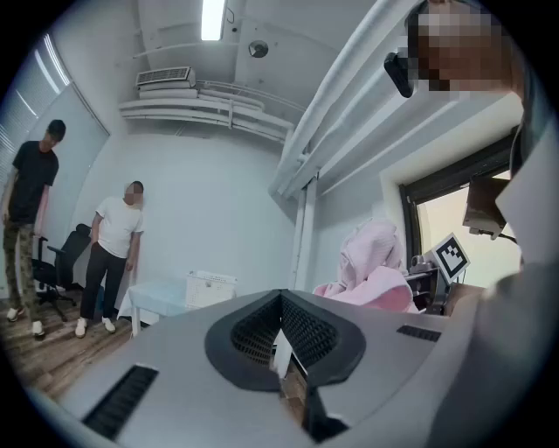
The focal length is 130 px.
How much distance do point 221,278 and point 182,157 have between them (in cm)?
153.4

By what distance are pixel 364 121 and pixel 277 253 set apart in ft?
4.65

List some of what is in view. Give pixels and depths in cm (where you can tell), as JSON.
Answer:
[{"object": "basket", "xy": [209, 286], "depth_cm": 79.3}, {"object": "garment", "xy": [370, 262]}]

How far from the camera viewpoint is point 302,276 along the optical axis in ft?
3.74

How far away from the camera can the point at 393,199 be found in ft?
2.38

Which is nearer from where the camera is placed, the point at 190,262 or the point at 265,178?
the point at 190,262

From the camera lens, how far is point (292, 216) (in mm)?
1631

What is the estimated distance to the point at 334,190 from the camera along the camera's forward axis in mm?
1220

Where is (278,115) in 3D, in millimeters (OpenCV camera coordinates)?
(-35, -1486, 1494)

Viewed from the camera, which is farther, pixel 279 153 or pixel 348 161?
pixel 279 153

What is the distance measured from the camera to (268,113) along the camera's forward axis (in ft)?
4.79

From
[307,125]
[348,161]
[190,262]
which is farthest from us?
[190,262]

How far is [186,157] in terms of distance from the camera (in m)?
1.36

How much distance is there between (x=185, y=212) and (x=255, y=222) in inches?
31.48

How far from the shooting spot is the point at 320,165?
3.333ft

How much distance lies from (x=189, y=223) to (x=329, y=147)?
1.51m

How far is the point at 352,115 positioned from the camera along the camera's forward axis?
577 millimetres

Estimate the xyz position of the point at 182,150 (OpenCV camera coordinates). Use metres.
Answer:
(-1.290, -0.983, 1.351)
